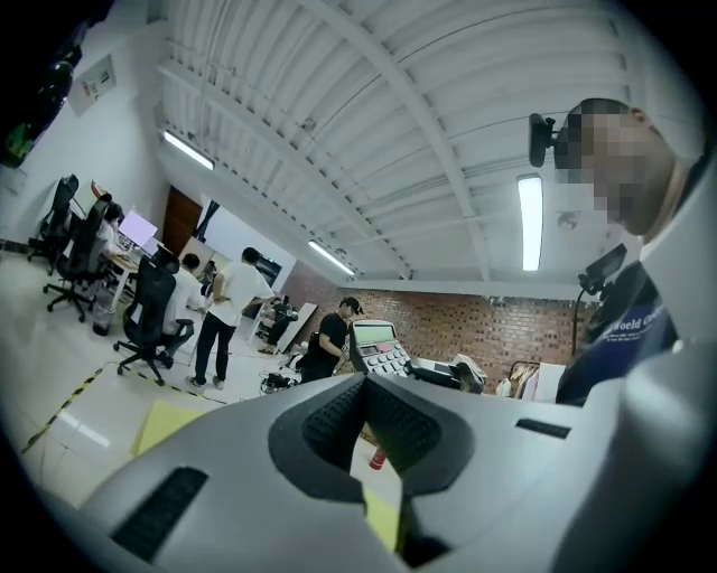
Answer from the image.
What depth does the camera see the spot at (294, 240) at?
381.0 centimeters
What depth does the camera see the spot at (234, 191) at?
281.0 centimeters
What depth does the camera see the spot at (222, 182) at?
259.0 centimeters
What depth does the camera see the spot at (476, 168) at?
127.2 centimeters
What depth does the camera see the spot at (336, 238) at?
343.1 centimeters
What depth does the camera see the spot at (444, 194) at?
171.7 centimeters
